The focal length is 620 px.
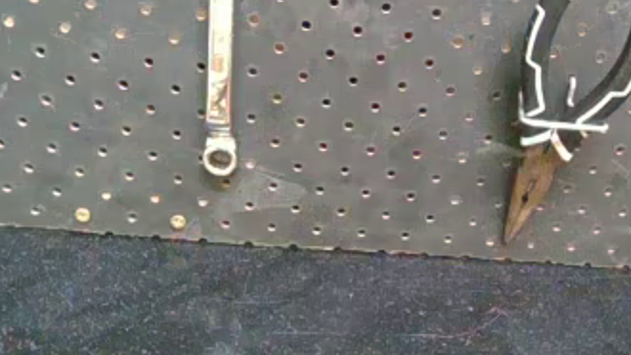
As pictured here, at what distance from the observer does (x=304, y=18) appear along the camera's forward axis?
0.313 m

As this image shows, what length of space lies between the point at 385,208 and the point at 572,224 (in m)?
0.114

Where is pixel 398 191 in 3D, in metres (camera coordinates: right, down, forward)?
(0.048, 0.008, 0.352)

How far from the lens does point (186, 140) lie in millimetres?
345

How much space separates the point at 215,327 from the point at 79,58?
15.1 cm

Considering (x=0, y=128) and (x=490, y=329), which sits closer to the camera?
(x=490, y=329)

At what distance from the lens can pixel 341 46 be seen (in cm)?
31.8

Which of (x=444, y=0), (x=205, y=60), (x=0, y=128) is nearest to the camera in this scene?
(x=444, y=0)

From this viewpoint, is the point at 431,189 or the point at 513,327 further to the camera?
the point at 431,189

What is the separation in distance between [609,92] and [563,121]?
0.027 metres

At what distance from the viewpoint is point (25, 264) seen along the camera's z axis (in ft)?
1.138

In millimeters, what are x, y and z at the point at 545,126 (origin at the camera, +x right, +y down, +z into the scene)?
(114, -25, 294)

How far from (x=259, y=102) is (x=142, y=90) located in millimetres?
59

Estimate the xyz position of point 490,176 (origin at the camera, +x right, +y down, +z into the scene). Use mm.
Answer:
(101, -1, 346)

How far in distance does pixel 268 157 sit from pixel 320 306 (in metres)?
0.086

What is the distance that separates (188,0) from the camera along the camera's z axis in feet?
1.027

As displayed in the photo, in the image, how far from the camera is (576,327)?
1.053 ft

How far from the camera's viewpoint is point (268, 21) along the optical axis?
315mm

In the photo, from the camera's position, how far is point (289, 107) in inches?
13.15

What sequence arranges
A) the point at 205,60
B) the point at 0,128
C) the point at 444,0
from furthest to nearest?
the point at 0,128
the point at 205,60
the point at 444,0

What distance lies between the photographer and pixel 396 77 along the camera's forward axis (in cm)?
32.3

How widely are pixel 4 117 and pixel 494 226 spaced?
0.273 metres
